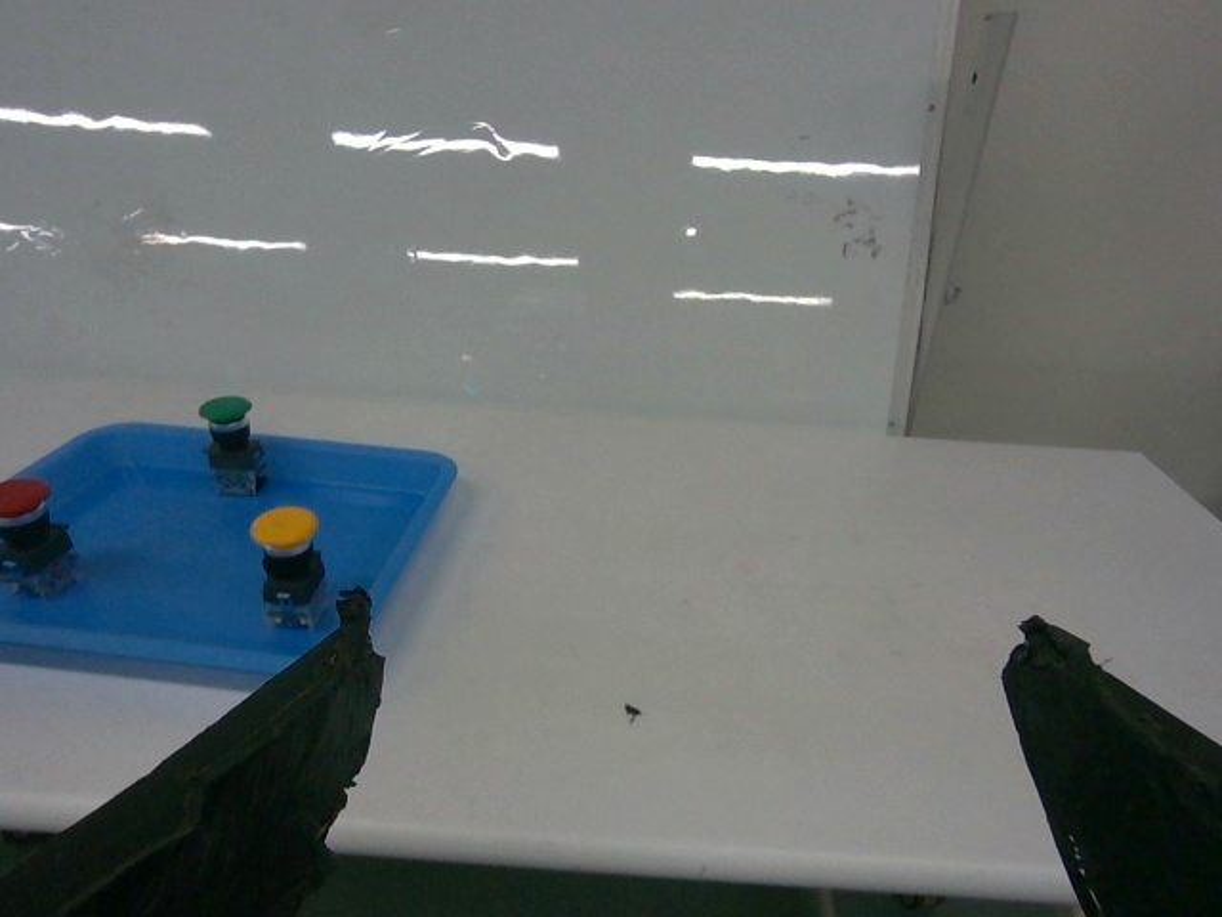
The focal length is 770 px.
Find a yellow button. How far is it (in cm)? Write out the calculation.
Position in the image: (287, 526)
Opposite edges: (251, 528), (317, 528)
Size in the image = 317 - 251 = 66 px
True size ≈ 3.9 cm
Depth = focal length · true size / size in the image = 770 · 3.9 / 66 = 45.5 cm
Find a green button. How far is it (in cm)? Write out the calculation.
Position in the image: (226, 409)
Opposite edges: (199, 409), (249, 409)
Size in the image = 249 - 199 = 50 px
True size ≈ 3.7 cm
Depth = focal length · true size / size in the image = 770 · 3.7 / 50 = 57.0 cm
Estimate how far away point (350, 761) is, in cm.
9.3
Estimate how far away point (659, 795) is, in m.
0.408
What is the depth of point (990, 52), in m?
0.661
